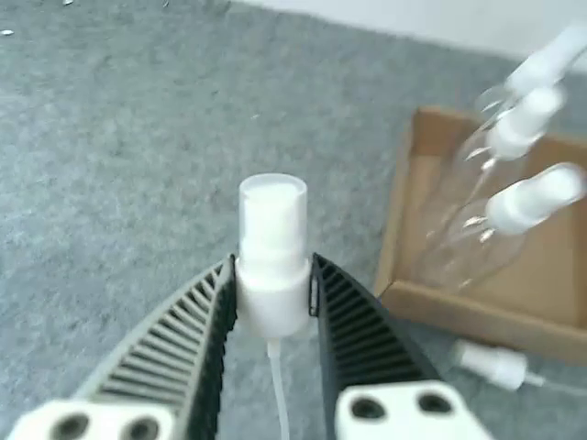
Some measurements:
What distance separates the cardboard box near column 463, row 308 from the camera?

The depth of the cardboard box near column 463, row 308 is 27.8 centimetres.

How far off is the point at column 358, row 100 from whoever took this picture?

In camera coordinates, the point at column 358, row 100 has a depth of 40.4 centimetres.

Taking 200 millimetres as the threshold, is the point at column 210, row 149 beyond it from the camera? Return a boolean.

True

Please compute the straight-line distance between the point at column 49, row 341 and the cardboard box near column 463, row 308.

Measured point to point, the point at column 49, row 341 and the cardboard box near column 463, row 308 are 28.0 centimetres apart.

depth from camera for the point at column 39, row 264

Relative to the camera, the point at column 39, row 264 sits at a depth of 30.4 centimetres.

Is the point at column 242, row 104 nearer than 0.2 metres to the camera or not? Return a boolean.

False

